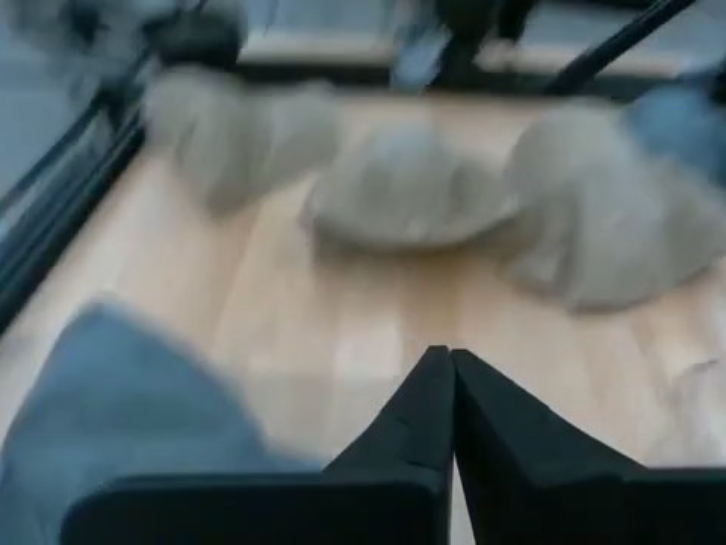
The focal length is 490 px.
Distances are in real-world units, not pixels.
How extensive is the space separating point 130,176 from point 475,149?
377 millimetres

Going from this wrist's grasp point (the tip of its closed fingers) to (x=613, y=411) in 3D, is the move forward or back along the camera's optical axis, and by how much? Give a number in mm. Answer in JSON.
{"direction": "forward", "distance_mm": 221}

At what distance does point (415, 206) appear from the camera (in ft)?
1.203

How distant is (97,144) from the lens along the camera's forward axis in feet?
1.821

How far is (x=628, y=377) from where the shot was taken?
1.139 feet

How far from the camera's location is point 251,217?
482 millimetres

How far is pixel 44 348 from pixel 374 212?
26.7cm

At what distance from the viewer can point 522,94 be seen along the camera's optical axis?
0.636 meters

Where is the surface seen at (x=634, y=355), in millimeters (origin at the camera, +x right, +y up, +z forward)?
(209, -63, 360)

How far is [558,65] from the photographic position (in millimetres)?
667

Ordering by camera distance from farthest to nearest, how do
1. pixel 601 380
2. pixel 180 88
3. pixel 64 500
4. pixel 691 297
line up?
pixel 180 88
pixel 691 297
pixel 601 380
pixel 64 500

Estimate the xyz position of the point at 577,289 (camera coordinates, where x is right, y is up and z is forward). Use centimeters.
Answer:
(17.2, -1.4, 38.1)

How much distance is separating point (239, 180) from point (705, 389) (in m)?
0.428

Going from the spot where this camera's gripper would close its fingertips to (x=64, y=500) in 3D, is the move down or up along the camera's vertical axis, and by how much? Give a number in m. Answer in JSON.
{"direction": "down", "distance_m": 0.107}

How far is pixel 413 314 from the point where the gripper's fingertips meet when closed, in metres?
0.288

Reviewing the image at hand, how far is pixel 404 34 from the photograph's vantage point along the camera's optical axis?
75.0cm

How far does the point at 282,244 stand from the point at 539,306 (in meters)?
0.232

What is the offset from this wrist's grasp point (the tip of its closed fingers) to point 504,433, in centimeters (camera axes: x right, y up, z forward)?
(0.1, -0.2, -4.3)

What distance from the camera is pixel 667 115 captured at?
0.511 metres

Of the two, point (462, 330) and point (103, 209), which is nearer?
point (462, 330)

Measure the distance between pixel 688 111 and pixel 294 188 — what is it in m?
0.439

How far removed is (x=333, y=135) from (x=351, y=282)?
0.204m

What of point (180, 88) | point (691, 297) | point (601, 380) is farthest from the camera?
point (180, 88)

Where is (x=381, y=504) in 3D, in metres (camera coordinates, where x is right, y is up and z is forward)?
(0.001, -0.017, 0.035)

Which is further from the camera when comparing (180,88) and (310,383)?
(180,88)

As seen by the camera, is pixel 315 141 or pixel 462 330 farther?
pixel 315 141

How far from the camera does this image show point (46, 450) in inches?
11.68
